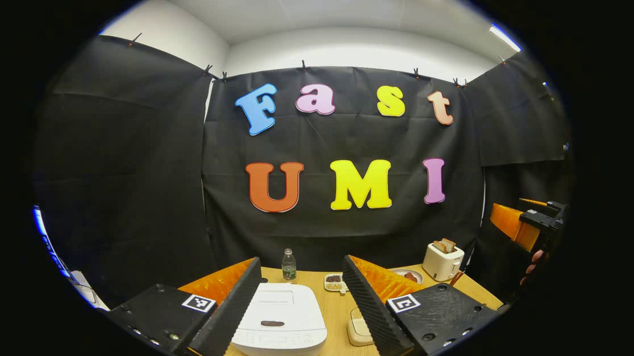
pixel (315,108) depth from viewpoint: 94.0 centimetres
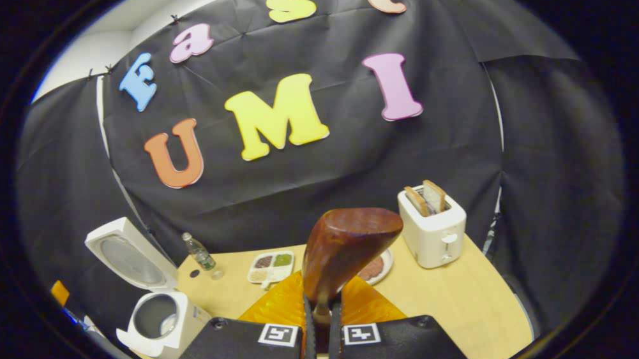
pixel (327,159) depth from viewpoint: 75.1 centimetres
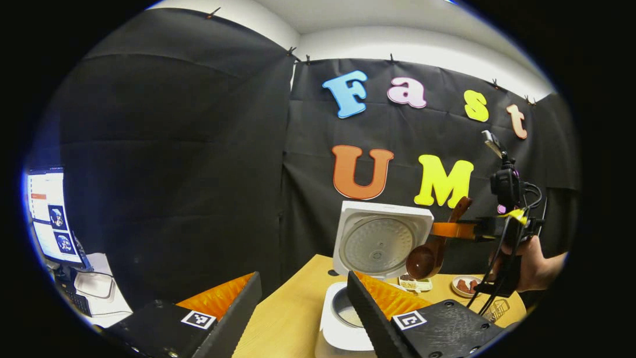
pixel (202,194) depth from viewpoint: 61.3 centimetres
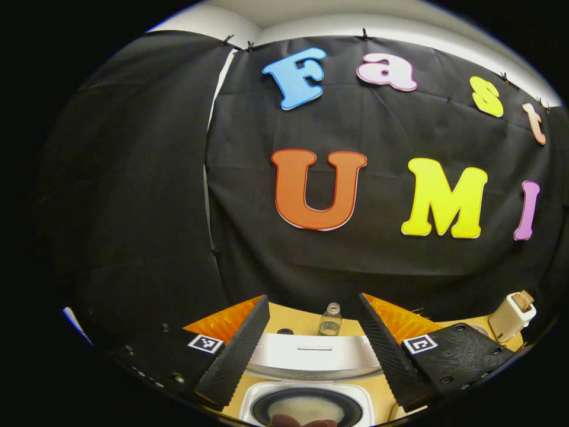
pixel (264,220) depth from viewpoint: 67.5 centimetres
